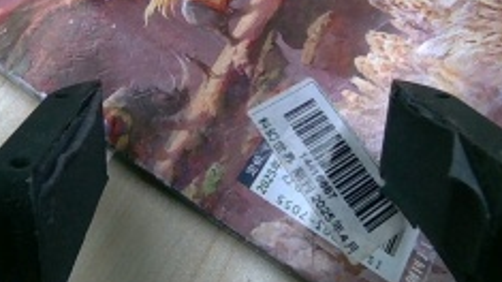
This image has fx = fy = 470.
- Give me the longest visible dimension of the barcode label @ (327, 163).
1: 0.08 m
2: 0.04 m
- 2
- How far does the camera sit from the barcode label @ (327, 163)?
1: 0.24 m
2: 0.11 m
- 2
